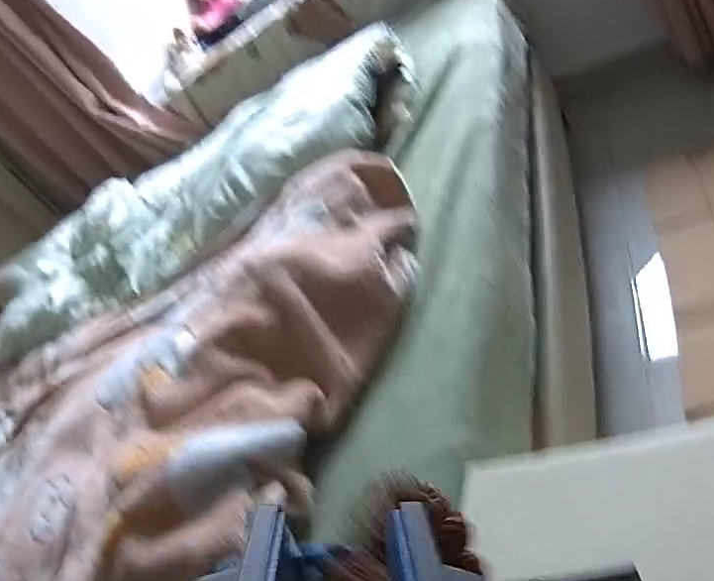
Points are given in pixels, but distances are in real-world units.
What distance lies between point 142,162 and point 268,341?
1.696 meters

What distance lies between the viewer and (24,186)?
2.222m

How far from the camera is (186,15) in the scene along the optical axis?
92.89 inches

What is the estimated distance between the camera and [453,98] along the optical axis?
908mm

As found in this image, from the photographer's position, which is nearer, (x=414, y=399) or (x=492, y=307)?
(x=414, y=399)

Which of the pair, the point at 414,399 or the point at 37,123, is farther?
the point at 37,123

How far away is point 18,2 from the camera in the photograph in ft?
5.528

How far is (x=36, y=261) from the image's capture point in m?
1.500

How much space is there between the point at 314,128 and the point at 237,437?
1.777ft

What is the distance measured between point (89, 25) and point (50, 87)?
11.60 inches

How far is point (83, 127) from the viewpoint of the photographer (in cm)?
193.2

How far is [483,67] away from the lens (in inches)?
37.80

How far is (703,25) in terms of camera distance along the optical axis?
4.144 feet

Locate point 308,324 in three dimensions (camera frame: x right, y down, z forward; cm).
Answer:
(-4.2, 2.9, 52.5)

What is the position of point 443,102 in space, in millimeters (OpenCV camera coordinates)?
(134, -294, 918)

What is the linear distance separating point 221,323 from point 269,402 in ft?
0.354

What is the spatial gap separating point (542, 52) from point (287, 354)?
1.423 meters

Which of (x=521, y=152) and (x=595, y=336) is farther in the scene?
(x=595, y=336)

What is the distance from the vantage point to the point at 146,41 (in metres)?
2.133

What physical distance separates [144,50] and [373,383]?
2055mm

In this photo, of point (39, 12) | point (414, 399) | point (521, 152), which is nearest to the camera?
point (414, 399)

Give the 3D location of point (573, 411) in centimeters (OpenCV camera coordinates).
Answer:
(25.3, 13.5, 66.9)

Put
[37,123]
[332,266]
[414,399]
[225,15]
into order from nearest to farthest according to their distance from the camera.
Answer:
1. [414,399]
2. [332,266]
3. [37,123]
4. [225,15]
